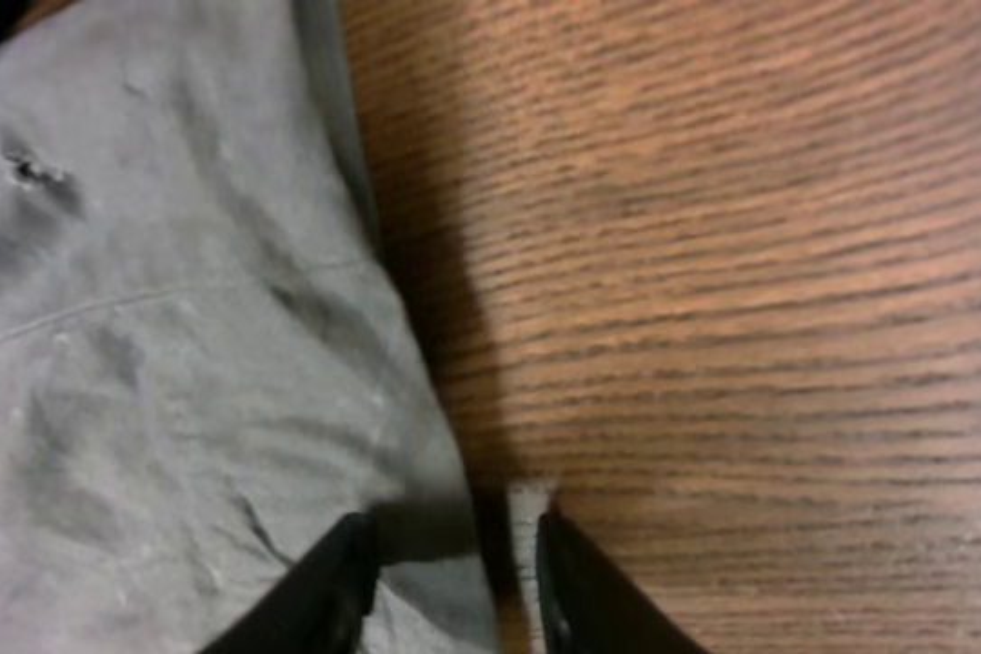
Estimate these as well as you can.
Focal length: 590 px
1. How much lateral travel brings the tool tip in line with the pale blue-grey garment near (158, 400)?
5.2 cm left
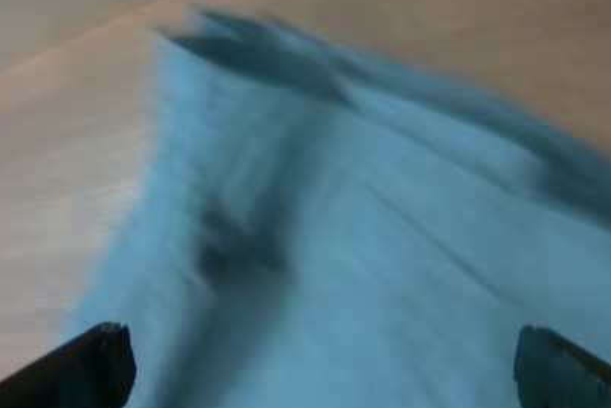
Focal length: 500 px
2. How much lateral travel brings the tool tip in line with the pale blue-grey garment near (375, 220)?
2.3 cm right
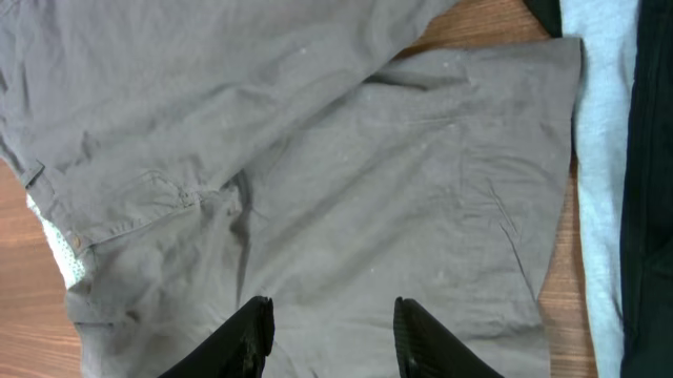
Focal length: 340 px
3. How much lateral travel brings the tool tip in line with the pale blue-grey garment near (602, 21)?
13.9 cm right
